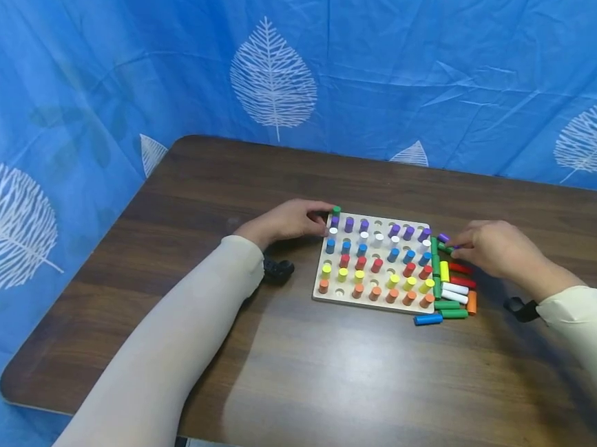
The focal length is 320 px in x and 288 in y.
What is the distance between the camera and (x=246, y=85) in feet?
1.99

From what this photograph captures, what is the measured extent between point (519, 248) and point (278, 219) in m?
0.35

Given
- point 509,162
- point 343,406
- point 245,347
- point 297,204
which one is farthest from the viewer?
point 509,162

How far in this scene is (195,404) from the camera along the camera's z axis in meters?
0.43

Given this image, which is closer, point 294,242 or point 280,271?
point 280,271

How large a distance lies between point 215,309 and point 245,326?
114 mm

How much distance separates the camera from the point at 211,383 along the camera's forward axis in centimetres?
44.4

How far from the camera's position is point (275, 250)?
1.873 feet

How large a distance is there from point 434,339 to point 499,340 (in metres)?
0.10

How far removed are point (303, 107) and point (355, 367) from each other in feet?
1.70

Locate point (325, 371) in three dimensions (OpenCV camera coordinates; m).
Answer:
(0.038, 0.227, 0.445)

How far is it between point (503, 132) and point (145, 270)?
0.70 meters

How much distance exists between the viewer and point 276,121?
677mm

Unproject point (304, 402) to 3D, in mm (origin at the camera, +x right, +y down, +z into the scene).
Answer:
(8, 261, 423)

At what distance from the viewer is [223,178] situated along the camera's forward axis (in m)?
0.68

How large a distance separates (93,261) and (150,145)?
275mm

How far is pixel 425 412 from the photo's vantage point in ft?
1.35

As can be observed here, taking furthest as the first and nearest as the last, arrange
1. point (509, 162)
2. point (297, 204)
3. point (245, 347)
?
1. point (509, 162)
2. point (297, 204)
3. point (245, 347)

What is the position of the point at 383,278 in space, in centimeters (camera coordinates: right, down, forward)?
(13.9, 10.1, 52.1)

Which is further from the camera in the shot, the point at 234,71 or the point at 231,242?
the point at 234,71

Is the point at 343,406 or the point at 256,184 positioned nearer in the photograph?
the point at 343,406

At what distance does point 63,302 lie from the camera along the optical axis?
0.52 m

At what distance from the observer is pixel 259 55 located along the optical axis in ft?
1.80
